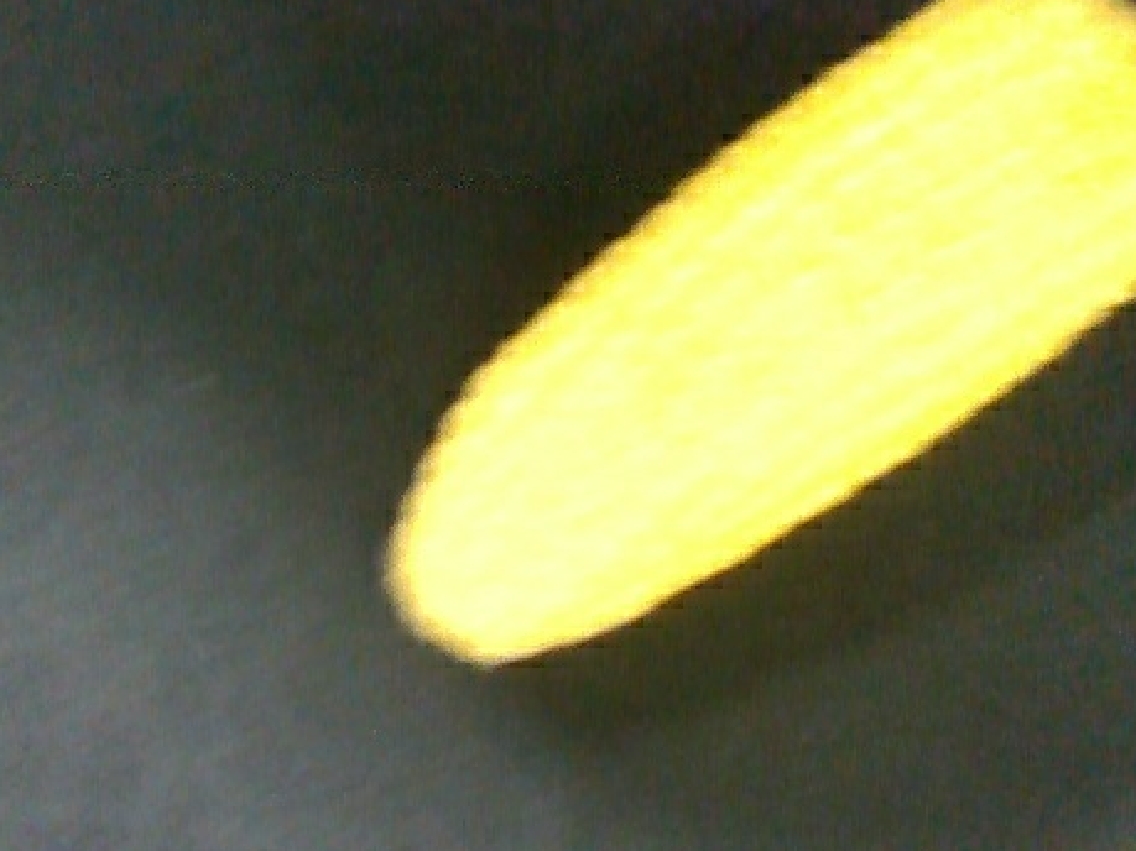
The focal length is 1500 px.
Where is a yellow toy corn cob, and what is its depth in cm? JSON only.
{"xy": [912, 236], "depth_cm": 13.9}
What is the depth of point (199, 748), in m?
0.170
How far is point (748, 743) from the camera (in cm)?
16.8
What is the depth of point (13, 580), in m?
0.171
